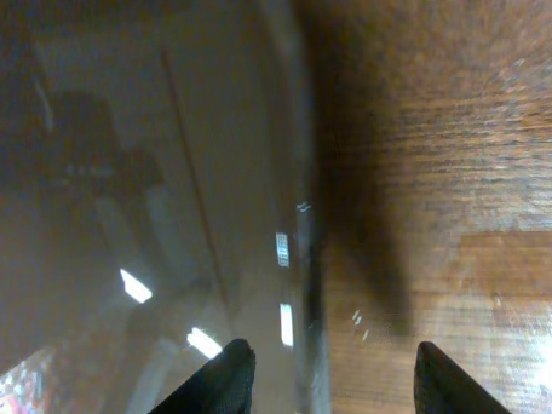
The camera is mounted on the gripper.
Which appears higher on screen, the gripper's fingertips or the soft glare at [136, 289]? The soft glare at [136, 289].
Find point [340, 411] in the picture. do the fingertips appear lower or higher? Higher.
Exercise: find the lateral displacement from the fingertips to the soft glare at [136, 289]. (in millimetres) Left: 61 mm.
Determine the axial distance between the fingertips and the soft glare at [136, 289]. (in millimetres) 30 mm.
